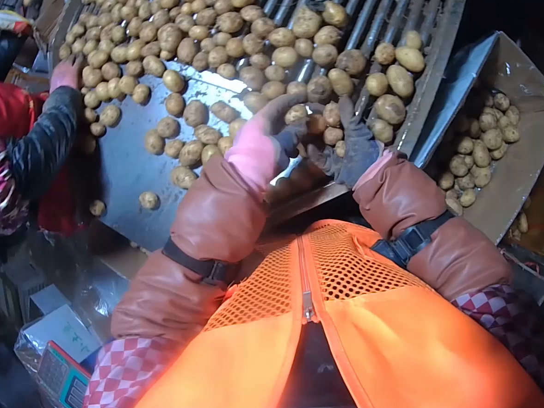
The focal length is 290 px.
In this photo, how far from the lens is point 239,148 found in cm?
34.0

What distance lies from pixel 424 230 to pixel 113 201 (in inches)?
26.36

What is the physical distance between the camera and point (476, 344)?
0.465 feet

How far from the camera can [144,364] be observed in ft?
0.729

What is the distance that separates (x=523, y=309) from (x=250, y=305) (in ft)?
0.890

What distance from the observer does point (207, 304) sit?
0.314 metres

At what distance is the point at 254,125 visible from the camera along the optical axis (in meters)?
0.344

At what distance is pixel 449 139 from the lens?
57.8 cm

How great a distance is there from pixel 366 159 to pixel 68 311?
4.031 ft

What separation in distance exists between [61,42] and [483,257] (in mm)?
1080

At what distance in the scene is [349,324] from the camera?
0.187 m

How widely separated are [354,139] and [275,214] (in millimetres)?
209

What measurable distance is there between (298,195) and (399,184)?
20.3 centimetres

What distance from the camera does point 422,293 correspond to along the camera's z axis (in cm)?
20.5

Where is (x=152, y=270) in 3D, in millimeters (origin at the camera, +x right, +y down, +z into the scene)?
(-141, 77, 307)

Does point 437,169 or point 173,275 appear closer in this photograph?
point 173,275

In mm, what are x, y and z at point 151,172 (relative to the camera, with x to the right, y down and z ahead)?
(-272, -73, 600)

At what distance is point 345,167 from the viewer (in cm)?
39.9

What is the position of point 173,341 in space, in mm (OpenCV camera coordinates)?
(-108, 150, 272)
